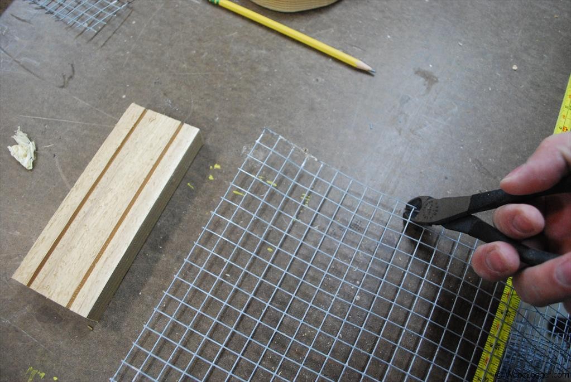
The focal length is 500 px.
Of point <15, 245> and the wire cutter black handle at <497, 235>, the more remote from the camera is point <15, 245>.
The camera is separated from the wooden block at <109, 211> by 39.7 cm.
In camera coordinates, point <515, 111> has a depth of 45.9 cm.
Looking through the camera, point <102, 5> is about 49.4 cm away.
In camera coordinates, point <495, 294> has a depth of 40.0 cm.
